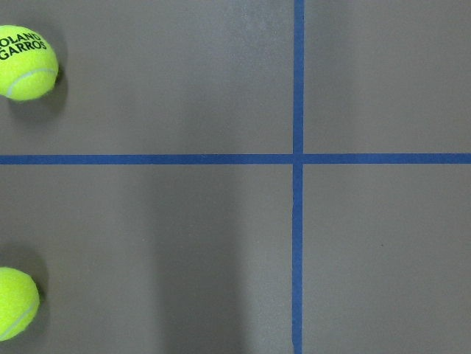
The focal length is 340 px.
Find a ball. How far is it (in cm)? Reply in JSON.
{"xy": [28, 60], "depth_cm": 30.3}
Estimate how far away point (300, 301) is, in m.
0.339
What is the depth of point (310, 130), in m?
0.336
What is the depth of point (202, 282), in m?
0.347
